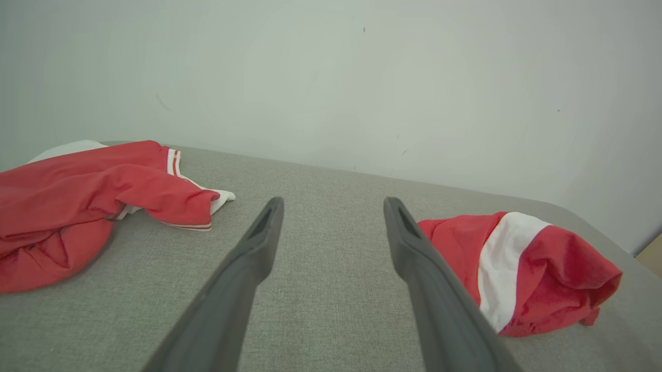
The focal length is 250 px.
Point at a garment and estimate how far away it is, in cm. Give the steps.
Position in the image: (539, 279)
Edges: (517, 212), (528, 335)
Apparent span = sqrt((528 - 517)^2 + (335 - 212)^2) = 123 px
Real span ≈ 11.3 cm
Distance from the camera = focal length * real span / apparent span = 250 * 11.3 / 123 = 23.0 cm
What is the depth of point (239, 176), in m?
0.36
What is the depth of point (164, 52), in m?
0.48
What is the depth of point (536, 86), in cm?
59.1
